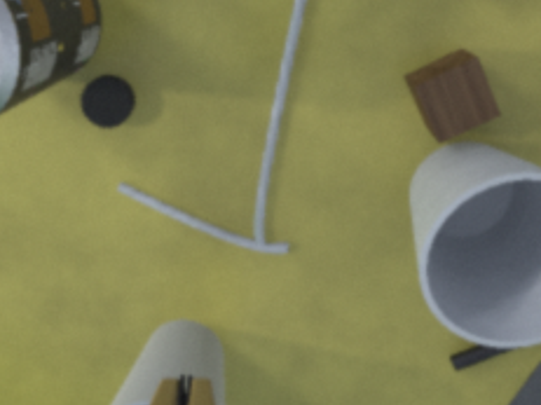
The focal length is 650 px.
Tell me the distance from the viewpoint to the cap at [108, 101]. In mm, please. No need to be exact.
338
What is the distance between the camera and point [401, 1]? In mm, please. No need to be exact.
331
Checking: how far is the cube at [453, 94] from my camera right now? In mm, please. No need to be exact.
316
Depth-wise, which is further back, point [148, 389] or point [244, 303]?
point [244, 303]
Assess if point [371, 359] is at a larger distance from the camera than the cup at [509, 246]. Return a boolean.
true
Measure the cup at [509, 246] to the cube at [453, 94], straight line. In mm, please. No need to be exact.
90
